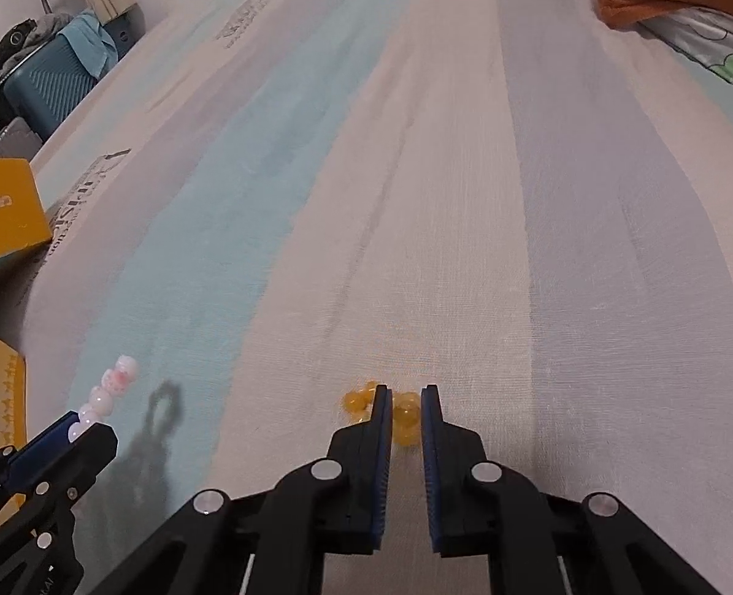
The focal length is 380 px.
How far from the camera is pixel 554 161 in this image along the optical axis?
23.5 cm

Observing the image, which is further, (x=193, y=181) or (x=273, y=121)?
(x=273, y=121)

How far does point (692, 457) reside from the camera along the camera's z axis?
114mm

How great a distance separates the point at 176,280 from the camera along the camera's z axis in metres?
0.241

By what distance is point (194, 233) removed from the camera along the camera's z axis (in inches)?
10.46

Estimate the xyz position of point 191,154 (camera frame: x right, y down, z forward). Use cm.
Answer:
(-18.7, -14.9, 34.5)

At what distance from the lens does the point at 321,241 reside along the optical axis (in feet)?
0.755

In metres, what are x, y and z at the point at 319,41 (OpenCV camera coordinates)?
(-0.079, -0.371, 0.457)

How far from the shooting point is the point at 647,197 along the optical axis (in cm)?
20.1

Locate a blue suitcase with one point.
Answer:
(49, 84)

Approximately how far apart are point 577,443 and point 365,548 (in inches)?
4.64

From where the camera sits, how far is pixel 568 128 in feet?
0.840

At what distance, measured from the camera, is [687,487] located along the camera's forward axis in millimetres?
108

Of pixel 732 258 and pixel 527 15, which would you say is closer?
pixel 732 258

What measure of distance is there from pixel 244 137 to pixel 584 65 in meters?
0.385

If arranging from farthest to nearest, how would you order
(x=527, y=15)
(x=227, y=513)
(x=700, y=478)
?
(x=527, y=15)
(x=700, y=478)
(x=227, y=513)

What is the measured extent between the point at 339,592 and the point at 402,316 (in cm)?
13.6

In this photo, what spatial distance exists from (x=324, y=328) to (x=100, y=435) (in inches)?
4.93
